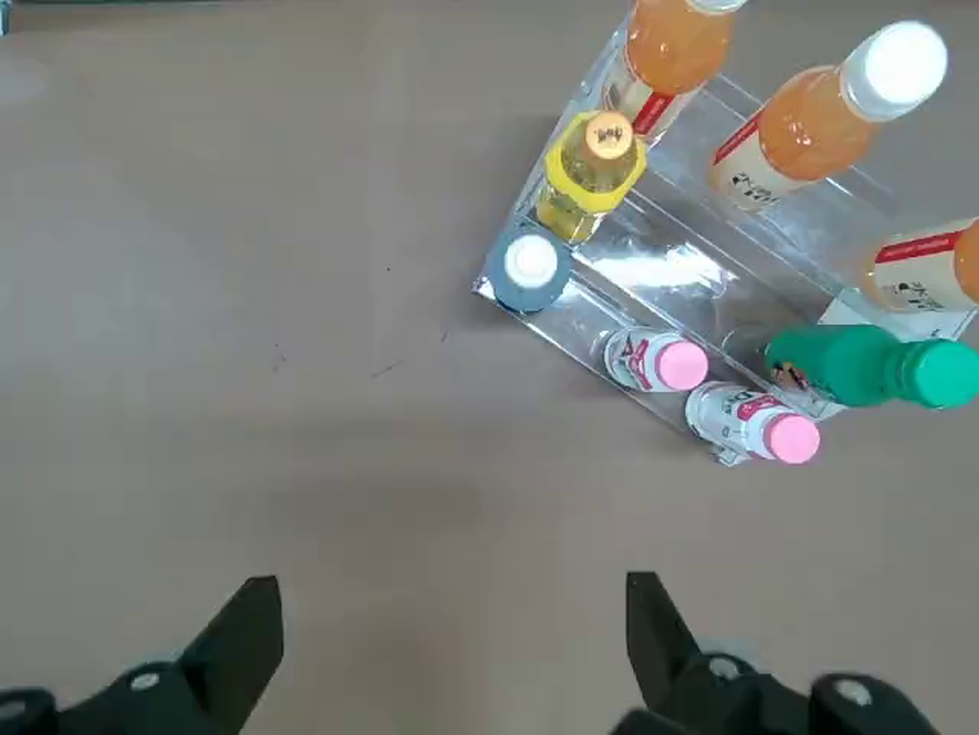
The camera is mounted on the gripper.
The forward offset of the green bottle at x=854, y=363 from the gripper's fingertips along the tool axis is 286 millimetres.
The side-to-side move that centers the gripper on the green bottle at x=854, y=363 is 276 millimetres to the right.
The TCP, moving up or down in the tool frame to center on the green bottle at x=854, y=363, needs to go 27 millimetres up.
